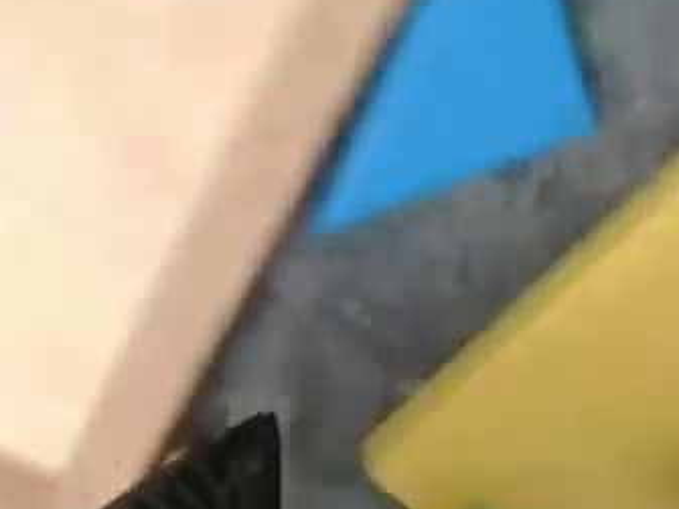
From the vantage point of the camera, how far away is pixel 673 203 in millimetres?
114

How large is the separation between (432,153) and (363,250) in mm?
19

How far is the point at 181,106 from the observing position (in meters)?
0.112

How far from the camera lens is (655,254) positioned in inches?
4.57

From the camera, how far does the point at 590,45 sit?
11.6 centimetres

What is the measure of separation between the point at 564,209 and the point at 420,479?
0.135 ft

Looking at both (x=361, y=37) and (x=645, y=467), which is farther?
(x=645, y=467)

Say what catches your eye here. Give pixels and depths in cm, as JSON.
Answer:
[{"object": "blue triangle", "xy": [463, 65], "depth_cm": 10.6}, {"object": "yellow triangle", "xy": [609, 402], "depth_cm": 12.3}]

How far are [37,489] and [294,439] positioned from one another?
0.118ft

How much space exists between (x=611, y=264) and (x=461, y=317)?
0.83 inches

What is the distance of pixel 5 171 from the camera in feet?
0.370

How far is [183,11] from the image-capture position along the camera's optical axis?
109mm

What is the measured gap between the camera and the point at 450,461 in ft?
0.408

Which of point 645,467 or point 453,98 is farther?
point 645,467

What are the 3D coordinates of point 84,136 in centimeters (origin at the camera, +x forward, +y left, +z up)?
(11.2, 3.1, 1.4)

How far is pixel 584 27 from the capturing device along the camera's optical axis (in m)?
0.115

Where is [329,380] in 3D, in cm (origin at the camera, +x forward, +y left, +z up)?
(12.8, 0.1, -1.8)
